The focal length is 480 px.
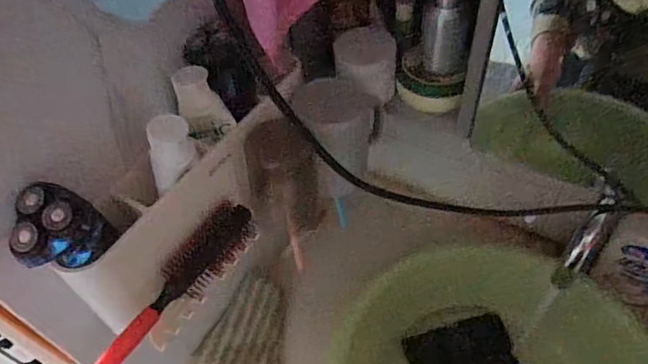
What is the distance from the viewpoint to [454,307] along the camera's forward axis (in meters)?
0.657

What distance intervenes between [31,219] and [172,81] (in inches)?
5.97

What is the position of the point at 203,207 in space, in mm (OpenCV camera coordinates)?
(-108, 24, 438)

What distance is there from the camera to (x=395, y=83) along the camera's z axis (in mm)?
544

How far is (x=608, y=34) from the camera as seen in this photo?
766 millimetres

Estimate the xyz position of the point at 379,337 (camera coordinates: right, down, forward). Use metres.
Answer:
(0.076, 0.213, 0.641)

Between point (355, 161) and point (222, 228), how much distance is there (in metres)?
0.185

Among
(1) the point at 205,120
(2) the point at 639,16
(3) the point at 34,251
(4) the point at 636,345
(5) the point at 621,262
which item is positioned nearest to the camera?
(3) the point at 34,251

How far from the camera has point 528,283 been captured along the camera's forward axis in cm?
63.6

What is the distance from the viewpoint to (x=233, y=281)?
2.122 feet

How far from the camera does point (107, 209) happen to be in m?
0.411

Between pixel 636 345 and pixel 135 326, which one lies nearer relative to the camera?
pixel 135 326

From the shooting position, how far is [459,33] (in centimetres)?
48.5

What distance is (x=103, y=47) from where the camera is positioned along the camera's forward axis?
369mm

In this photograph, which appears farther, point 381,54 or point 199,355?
point 199,355

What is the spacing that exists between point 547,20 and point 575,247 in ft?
1.594

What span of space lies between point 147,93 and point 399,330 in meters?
0.441

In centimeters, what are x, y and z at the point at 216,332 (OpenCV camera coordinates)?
(-14.1, 20.0, 62.7)

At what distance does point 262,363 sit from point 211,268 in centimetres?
24.0

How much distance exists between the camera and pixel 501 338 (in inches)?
24.46

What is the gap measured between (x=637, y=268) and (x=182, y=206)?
0.555 metres

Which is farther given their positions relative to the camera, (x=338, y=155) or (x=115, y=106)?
(x=338, y=155)

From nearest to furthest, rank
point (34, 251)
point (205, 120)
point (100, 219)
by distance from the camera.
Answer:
point (34, 251)
point (100, 219)
point (205, 120)
